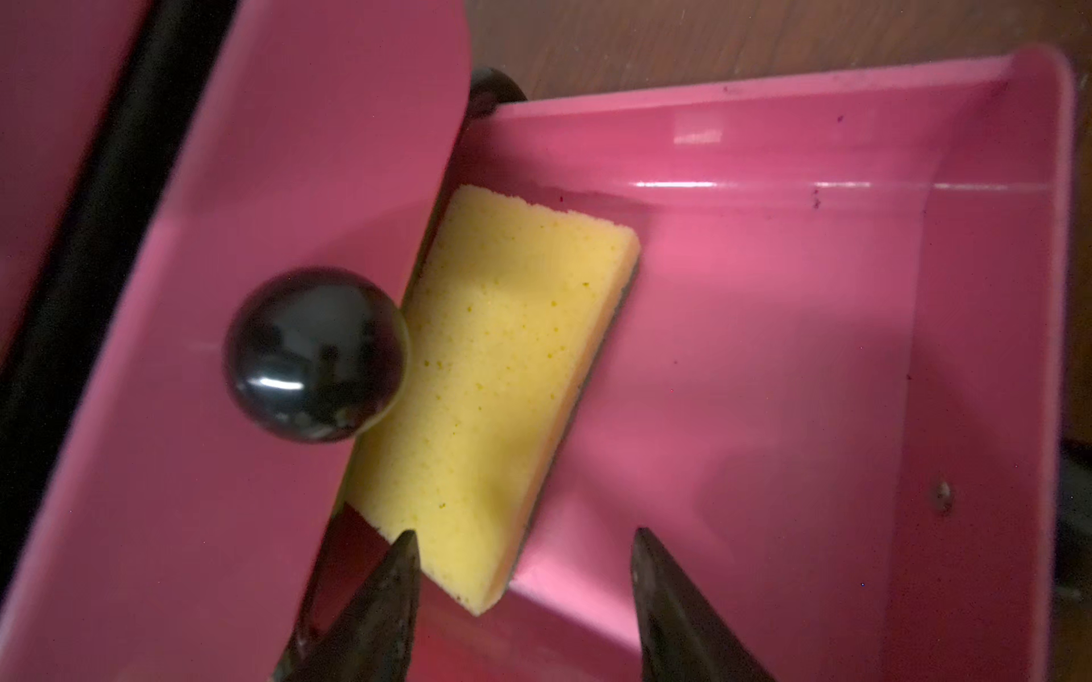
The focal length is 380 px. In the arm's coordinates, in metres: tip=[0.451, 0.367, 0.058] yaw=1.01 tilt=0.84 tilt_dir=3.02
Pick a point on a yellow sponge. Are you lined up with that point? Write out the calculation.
Yellow sponge: at (502, 383)
Where the gripper would land if it went straight down: (580, 525)
Offset right in the image ≈ -0.014 m
Offset up in the image ≈ 0.042 m
Image right, in the arm's axes = (cos(yaw), sin(yaw)) = (cos(1.01), sin(1.01)) = (0.532, 0.847)
Image up, in the arm's axes = (-sin(yaw), cos(yaw)) = (-0.847, 0.532)
Move = offset right × image right + offset up × image up = -0.014 × (0.532, 0.847) + 0.042 × (-0.847, 0.532) = (-0.043, 0.010) m
Target = tip + move = (0.451, 0.367) + (-0.043, 0.010) = (0.408, 0.377) m
Distance to move = √((-0.043)² + 0.010²) = 0.044 m
Lined up (within 0.02 m)? 0.044 ≥ 0.02, so no
